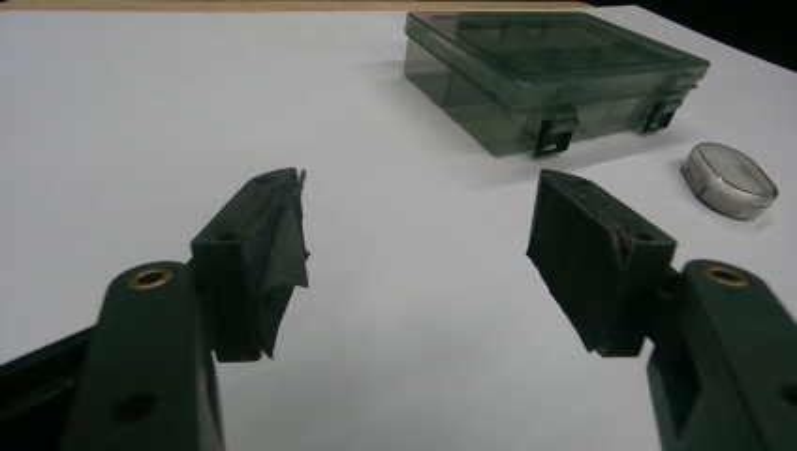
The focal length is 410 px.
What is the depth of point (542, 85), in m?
0.23
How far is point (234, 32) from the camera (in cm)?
34.9
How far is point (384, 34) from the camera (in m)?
0.40
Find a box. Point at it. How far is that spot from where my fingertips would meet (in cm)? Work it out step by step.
Where the fingertips would meet: pixel (417, 208), depth ≈ 10.8 cm
Box: pixel (544, 79), depth ≈ 23.6 cm
Ahead = object depth - fingertip depth = 23.6 - 10.8 = 12.8 cm
Right of the fingertips ≈ 8.0 cm
Down from the fingertips ≈ -8.0 cm
Straight-line distance = √(ahead² + right² + down²) = √(12.8² + 8.0² + (-8.0)²) = 17.1 cm
